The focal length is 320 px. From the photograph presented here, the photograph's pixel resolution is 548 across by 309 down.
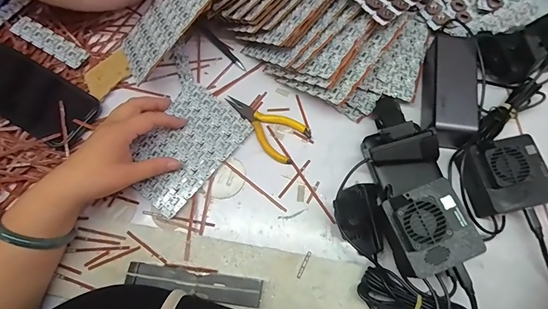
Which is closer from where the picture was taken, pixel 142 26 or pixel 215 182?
pixel 215 182

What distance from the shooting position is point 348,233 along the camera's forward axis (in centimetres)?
33.9

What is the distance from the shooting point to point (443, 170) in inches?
14.96

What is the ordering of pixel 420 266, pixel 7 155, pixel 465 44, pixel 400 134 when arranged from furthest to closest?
pixel 7 155
pixel 465 44
pixel 400 134
pixel 420 266

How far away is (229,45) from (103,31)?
195 millimetres

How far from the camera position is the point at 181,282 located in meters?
0.35

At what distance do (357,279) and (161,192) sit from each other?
0.25 meters

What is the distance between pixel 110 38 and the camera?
0.50 meters

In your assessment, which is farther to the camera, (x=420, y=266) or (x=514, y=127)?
(x=514, y=127)

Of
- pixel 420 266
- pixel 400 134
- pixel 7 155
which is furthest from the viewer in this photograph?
pixel 7 155

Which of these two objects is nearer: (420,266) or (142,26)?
(420,266)

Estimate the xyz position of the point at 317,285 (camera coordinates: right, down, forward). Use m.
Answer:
(0.047, 0.140, 0.347)

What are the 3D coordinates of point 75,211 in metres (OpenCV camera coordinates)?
(-0.208, 0.059, 0.358)

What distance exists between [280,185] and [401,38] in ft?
0.84

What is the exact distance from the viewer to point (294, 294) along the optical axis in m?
0.35

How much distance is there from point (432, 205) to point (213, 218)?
242 millimetres

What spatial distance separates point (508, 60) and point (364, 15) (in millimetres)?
180

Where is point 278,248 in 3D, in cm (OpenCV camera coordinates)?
(0.6, 10.6, 37.0)

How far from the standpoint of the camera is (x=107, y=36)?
50.0cm

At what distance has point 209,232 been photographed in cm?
39.0

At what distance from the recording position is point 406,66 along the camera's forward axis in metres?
0.41

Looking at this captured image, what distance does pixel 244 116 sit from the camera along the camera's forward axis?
1.386 ft

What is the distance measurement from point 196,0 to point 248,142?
0.599 ft
